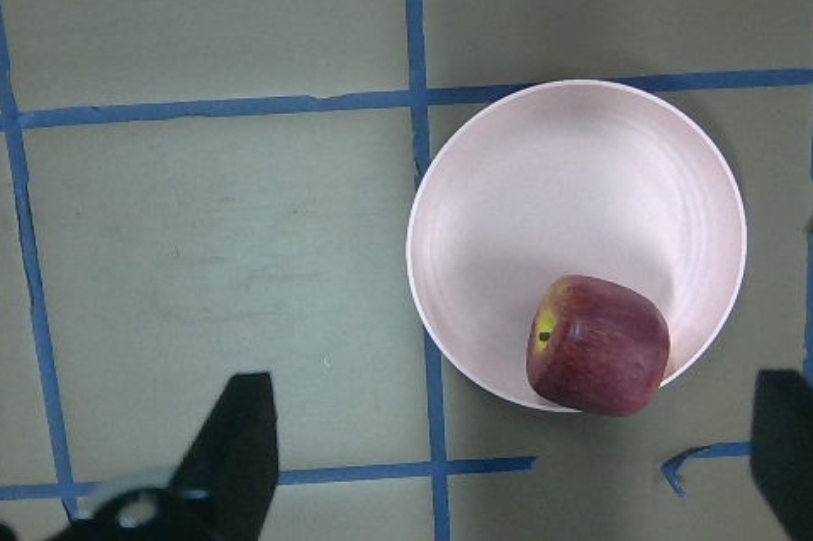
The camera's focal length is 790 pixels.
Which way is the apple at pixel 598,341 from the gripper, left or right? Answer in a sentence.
The apple at pixel 598,341 is positioned to the gripper's right.
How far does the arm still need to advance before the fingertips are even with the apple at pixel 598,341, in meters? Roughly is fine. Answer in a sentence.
Projected onto the approach axis, the distance from the fingertips to the apple at pixel 598,341 comes to 0.24 m.
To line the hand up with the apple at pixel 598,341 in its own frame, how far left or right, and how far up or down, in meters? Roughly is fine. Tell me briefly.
Move 0.06 m right and 0.09 m down.
